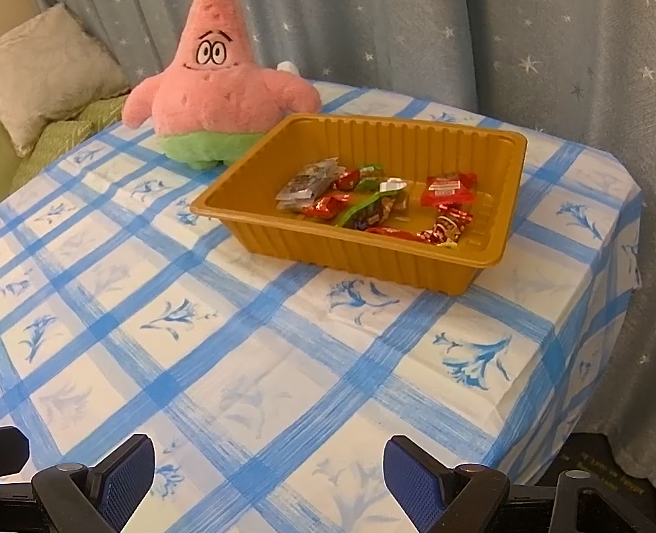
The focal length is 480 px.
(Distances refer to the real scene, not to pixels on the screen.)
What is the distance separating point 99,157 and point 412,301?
0.598m

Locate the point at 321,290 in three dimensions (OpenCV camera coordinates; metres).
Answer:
(-0.005, 0.020, 0.418)

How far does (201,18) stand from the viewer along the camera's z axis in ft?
1.724

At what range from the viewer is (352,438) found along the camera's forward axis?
0.311m

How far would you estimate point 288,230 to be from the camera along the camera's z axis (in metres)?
0.410

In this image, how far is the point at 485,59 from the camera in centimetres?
66.8

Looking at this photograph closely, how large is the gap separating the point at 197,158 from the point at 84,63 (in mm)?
1040

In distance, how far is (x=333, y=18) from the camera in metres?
0.824

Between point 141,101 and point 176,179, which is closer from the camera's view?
point 141,101

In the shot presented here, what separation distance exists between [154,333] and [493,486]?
0.382 m

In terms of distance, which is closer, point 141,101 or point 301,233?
point 301,233

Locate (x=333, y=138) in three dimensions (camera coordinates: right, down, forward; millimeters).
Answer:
(8, -148, 548)

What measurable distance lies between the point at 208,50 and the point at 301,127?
152 mm

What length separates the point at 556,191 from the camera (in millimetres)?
489

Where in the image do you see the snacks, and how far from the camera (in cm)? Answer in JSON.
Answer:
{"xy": [374, 198], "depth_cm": 45.8}

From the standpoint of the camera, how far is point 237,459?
0.310 meters

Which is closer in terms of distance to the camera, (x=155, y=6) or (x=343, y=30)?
(x=343, y=30)

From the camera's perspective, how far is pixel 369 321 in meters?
0.385
